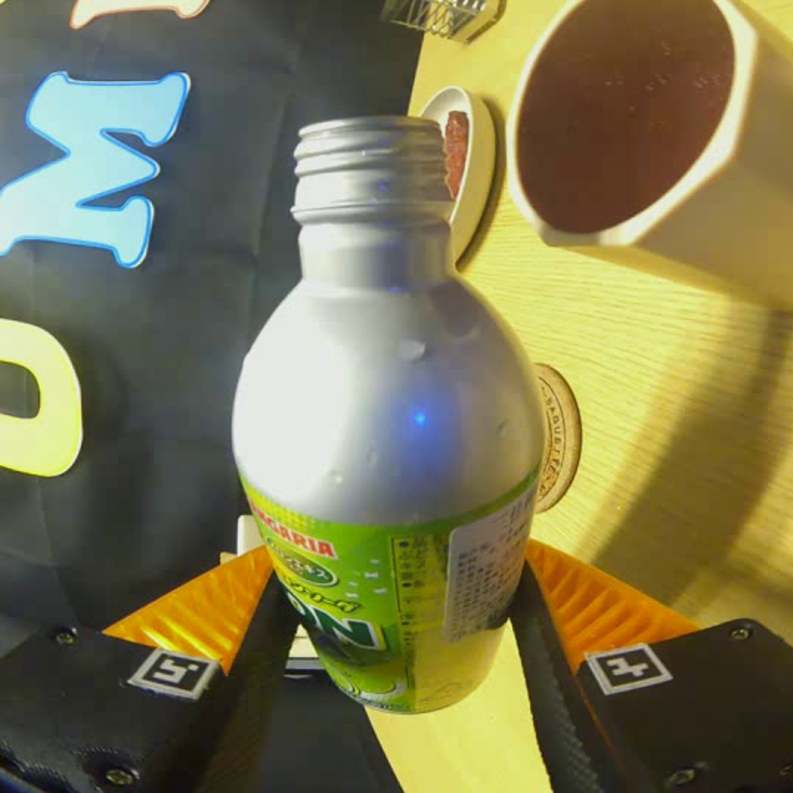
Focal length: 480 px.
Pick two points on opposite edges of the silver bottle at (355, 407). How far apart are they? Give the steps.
True size ≈ 5.8 cm
Opposite edges: (236, 391), (545, 434)
Size in pixels = √((545 - 236)² + (434 - 391)²) = 312 px
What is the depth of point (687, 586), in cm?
14.4
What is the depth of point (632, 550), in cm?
17.5
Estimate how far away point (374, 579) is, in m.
0.084
